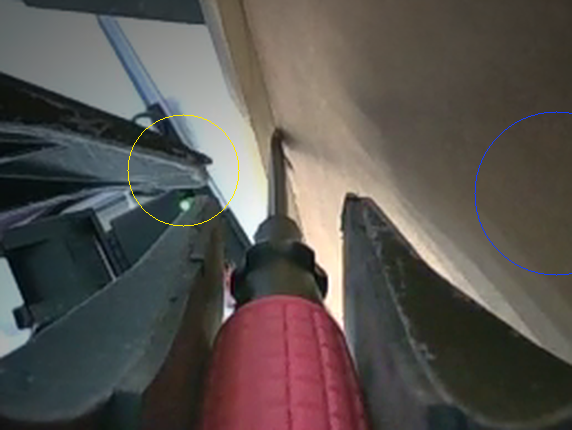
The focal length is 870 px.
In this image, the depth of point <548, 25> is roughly eight centimetres.
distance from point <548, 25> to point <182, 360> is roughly five centimetres
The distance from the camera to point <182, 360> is nine centimetres.
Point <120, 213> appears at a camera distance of fifty-eight centimetres.
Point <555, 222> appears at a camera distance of ten centimetres.
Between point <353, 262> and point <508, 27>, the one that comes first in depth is point <508, 27>.
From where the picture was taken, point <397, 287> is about ten centimetres away.
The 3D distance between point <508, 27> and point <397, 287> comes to three centimetres.
